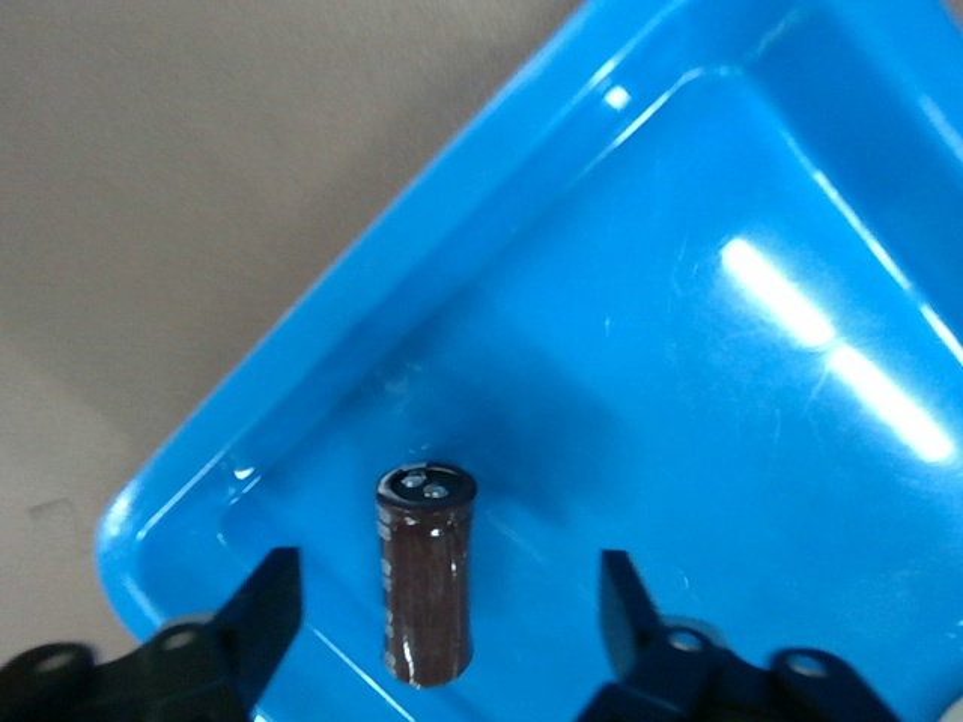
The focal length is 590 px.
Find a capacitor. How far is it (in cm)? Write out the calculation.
Location: (425, 575)
Edge pixels: (426, 464), (426, 688)
Size in pixels = 688 - 464 = 224 px
Real size: about 6.6 cm
Distance = focal length * real size / size in pixels = 590 * 6.6 / 224 = 17.4 cm
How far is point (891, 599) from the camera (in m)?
0.176
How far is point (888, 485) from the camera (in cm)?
16.5
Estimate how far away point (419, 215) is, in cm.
13.0
